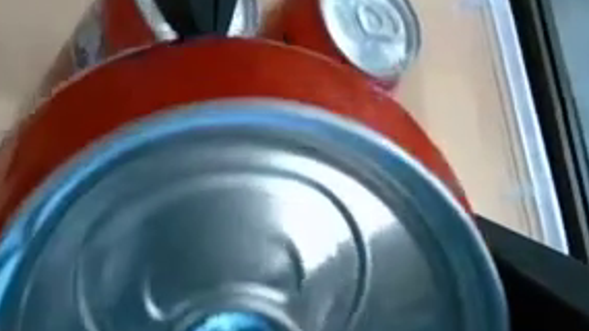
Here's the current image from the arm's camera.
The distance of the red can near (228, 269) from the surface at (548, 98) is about 528 mm.
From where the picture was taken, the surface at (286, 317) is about 82 mm away.
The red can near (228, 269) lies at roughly 80 mm from the camera.
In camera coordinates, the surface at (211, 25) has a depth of 158 mm.
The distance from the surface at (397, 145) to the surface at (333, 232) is 13 mm.
